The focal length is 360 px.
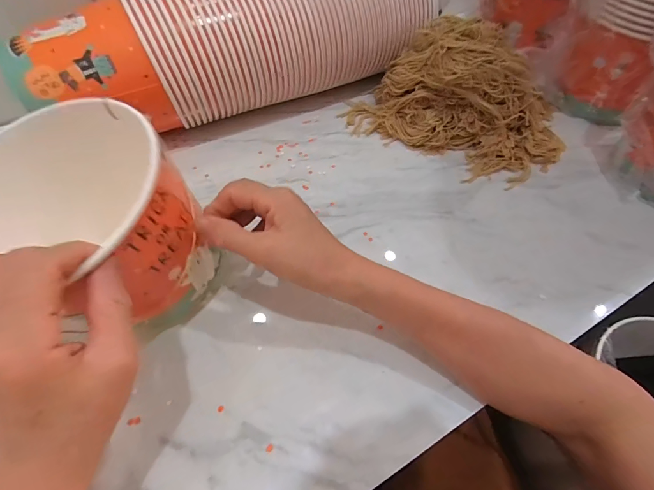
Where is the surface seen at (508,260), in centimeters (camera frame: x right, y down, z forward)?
(19.9, 1.6, 38.1)

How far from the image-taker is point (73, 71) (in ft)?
1.251

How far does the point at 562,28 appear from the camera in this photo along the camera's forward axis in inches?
17.96

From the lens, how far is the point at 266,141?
19.46 inches

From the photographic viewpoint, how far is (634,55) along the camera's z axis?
0.391m

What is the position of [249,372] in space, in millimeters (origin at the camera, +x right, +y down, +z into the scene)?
(-66, 110, 329)

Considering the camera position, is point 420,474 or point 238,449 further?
point 420,474

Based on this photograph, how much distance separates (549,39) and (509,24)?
6.7cm

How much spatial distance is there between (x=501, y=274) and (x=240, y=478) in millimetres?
301

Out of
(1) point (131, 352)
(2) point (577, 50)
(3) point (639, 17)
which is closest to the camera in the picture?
(1) point (131, 352)

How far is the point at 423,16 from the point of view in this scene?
1.612 ft

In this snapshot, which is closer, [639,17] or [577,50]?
[639,17]

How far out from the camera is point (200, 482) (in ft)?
0.944

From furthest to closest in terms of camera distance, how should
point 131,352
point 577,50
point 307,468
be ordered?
point 577,50 > point 307,468 > point 131,352

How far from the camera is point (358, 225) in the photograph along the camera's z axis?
0.409m

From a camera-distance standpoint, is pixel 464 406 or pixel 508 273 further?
pixel 508 273

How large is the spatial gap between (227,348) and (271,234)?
0.130 metres

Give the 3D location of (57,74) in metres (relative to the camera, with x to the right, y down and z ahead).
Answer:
(-0.274, -0.176, 0.378)

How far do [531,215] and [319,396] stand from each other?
311 millimetres

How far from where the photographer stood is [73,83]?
1.259 feet

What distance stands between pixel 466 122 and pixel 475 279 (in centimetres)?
22.3

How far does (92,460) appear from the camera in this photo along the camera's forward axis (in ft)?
0.712

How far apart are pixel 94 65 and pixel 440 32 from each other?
407 mm
